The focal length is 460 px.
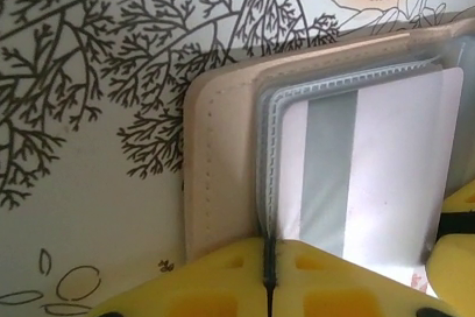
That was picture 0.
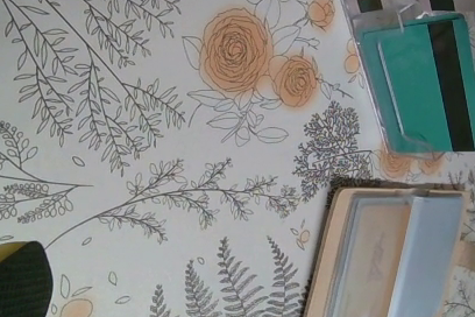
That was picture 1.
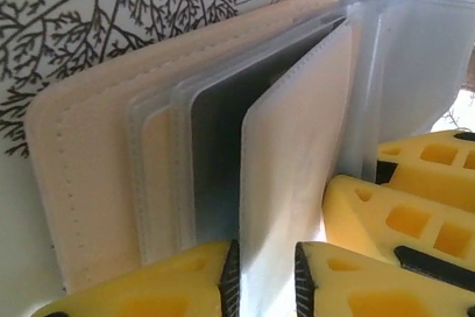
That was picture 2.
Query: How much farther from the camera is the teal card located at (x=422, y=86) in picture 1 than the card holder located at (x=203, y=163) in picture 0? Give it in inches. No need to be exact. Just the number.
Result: 7
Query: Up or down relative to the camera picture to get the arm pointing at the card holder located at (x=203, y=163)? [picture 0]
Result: up
